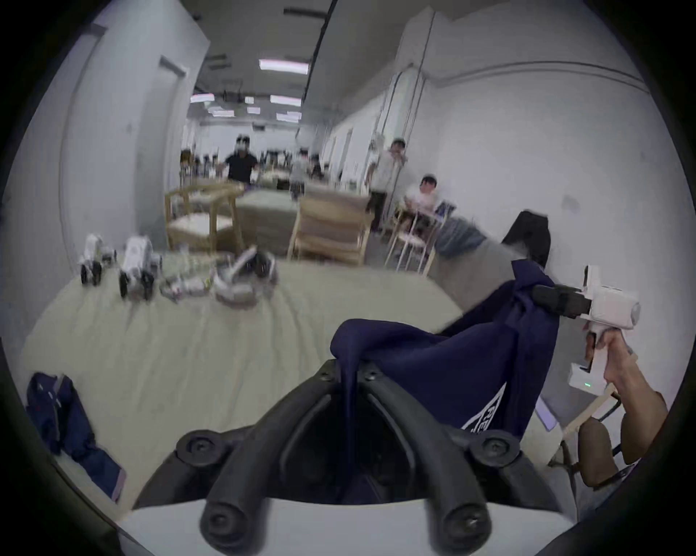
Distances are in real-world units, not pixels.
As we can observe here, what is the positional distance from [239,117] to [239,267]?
7310 mm

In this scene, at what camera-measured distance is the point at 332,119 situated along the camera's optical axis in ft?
18.951

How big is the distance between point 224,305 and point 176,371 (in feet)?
0.937

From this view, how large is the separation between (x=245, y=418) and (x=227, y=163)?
11.098 ft

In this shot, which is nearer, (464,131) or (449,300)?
(449,300)

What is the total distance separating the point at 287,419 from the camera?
2.44 inches

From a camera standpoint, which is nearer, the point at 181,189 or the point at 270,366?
the point at 270,366

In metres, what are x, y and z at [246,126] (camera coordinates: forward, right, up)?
(4.961, -3.286, 4.932)

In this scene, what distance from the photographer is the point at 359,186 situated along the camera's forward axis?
14.181 ft

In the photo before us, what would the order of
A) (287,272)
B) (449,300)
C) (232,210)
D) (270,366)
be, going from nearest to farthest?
(270,366) < (287,272) < (449,300) < (232,210)

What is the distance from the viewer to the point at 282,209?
1.781 m

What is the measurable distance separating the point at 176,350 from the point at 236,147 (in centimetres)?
322.2

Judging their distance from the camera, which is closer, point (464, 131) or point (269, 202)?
point (269, 202)

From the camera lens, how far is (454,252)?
3.141ft

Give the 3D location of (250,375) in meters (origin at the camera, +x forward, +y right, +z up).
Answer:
(0.423, -0.233, -0.232)

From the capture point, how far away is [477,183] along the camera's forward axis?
2138mm

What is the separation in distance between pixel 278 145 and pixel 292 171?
2.761 meters

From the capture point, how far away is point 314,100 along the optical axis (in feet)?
17.231

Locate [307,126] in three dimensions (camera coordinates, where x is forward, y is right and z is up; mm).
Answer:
(5684, -1387, 5163)

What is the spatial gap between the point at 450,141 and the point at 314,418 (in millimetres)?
3675

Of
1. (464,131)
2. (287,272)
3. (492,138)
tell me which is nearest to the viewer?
(287,272)

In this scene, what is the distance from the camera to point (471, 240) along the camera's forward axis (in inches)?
34.34

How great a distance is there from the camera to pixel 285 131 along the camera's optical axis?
5.501m
